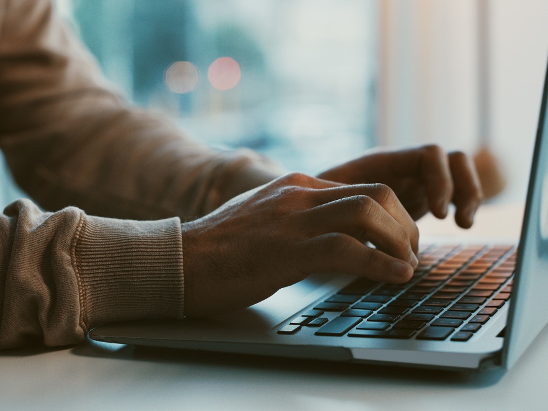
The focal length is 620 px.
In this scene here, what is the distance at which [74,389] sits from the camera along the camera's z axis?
0.39 meters

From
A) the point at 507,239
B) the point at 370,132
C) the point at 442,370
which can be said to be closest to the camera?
the point at 442,370

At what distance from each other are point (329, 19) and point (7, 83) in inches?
130

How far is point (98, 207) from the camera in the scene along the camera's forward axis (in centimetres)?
87

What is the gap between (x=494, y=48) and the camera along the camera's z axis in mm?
2682

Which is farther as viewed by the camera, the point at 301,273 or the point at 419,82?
the point at 419,82

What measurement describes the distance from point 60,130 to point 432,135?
2014mm

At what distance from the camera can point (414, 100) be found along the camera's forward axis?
2.68 m

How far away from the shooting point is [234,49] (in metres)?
4.15

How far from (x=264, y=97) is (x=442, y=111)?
1.77 metres

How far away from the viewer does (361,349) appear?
38 cm

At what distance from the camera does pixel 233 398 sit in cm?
37

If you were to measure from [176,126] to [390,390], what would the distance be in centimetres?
73

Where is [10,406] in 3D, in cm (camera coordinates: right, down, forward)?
(-15, 12, 37)

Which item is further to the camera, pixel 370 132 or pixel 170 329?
pixel 370 132

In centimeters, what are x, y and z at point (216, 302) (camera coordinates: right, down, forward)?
(-4, 7, 47)

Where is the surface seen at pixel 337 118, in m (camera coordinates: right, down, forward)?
(0.45, -0.61, 4.36)

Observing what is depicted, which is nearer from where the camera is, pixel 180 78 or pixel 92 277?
pixel 92 277

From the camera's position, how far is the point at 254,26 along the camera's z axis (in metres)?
4.14

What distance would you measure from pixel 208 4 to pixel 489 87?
2072 mm

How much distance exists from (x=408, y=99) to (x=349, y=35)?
1.56 meters

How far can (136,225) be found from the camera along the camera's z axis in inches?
19.8

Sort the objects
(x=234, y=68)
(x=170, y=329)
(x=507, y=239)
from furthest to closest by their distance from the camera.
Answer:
(x=234, y=68) > (x=507, y=239) > (x=170, y=329)
